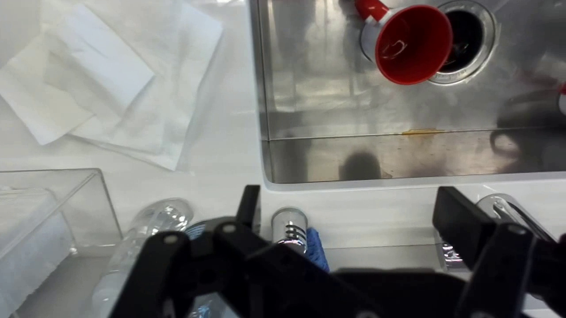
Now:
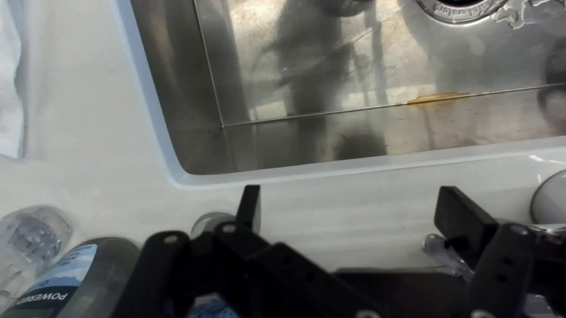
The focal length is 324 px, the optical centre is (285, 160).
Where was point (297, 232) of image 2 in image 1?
[336, 222]
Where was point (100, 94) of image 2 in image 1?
[232, 136]
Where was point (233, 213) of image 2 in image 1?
[299, 209]
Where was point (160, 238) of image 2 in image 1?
on the gripper
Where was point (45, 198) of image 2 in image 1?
[180, 194]
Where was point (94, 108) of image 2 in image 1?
[226, 144]
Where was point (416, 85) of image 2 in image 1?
[409, 122]
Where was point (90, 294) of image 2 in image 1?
hidden
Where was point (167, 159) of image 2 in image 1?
[263, 175]
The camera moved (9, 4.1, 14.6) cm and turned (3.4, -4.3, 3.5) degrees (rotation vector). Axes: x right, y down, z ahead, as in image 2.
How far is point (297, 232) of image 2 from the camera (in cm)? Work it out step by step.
Same point in image 1: (336, 222)
Lens distortion: small
With the camera's turn undone = (336, 222) rotated by (-3.4, 4.3, -3.5) degrees = (367, 239)
Parallax in x = 367 - 297 = 70 px
Pixels from centre = 367 - 285 = 82 px
Depth = (focal length · move right - pixels from centre · move ahead) / parallax = (324 · 9 - 82 · 14.6) / 70 = (2916 - 1197.2) / 70 = 1718.8 / 70 = 24.6 cm
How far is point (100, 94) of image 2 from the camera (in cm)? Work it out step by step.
Same point in image 1: (232, 136)
Lens distortion: small
With the camera's turn undone = (232, 136) rotated by (-3.4, 4.3, -3.5) degrees = (256, 158)
Parallax in x = 256 - 100 = 156 px
Pixels from centre = 256 - 285 = -29 px
Depth = (focal length · move right - pixels from centre · move ahead) / parallax = (324 · 9 - (-29) · 14.6) / 156 = (2916 - (-423.4)) / 156 = 3339.4 / 156 = 21.4 cm
